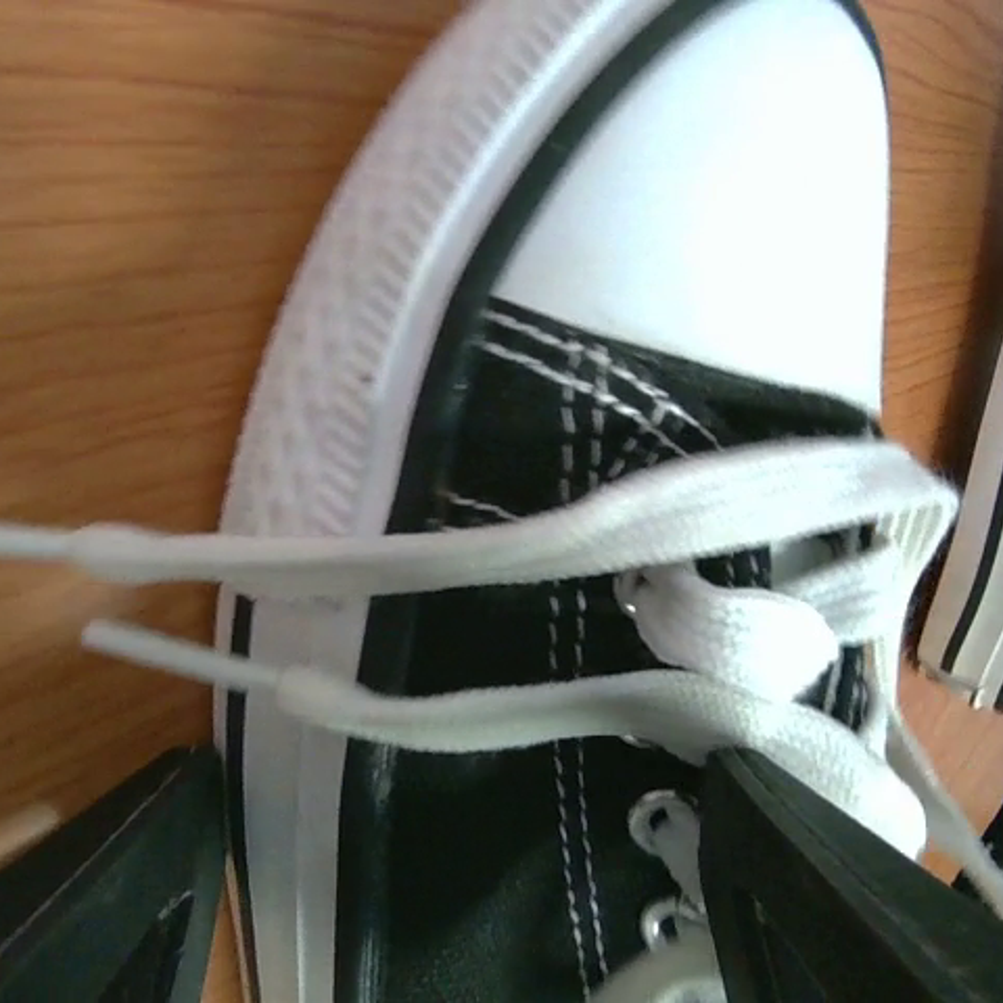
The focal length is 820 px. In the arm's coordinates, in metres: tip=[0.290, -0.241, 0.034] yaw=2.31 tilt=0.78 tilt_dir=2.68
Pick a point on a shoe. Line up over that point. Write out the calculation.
Shoe: at (575, 517)
Where the gripper would land: (464, 799)
Gap right in the image: about 0.002 m
Gap up in the image: about 0.035 m
Image right, in the arm's axes = (cos(yaw), sin(yaw)) = (cos(2.31), sin(2.31)) = (-0.674, 0.739)
Image up, in the arm's axes = (-sin(yaw), cos(yaw)) = (-0.739, -0.674)
Move = gap right * image right + gap up * image up = 0.002 * (-0.674, 0.739) + 0.035 * (-0.739, -0.674) = (-0.027, -0.022) m
Target = tip + move = (0.290, -0.241) + (-0.027, -0.022) = (0.263, -0.263) m
Distance to move = sqrt((-0.027)^2 + (-0.022)^2) = 0.035 m
Lined up before moving (within 0.02 m)? 0.035 >= 0.02, so no
